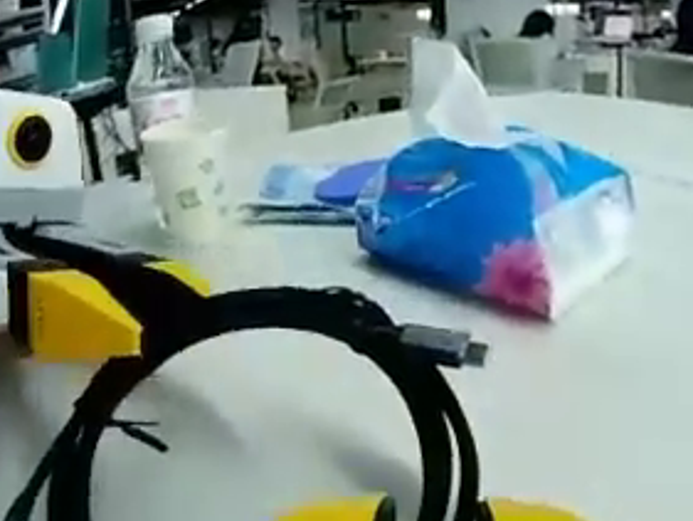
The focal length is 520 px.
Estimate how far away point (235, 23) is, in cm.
474.2
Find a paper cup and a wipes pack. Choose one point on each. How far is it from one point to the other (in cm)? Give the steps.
Paper cup: pixel (183, 149), depth: about 33.0 cm
Wipes pack: pixel (511, 216), depth: about 24.7 cm
Gap across the image: about 21.7 cm
Depth gap = 33.0 - 24.7 = 8.3 cm
Straight-line distance = sqrt(gap across the image^2 + depth gap^2) = sqrt(21.7^2 + 8.3^2) = 23.2 cm
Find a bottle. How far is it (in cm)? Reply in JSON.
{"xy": [161, 92], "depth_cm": 35.2}
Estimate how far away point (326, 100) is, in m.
4.202
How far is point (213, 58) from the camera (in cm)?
479.9
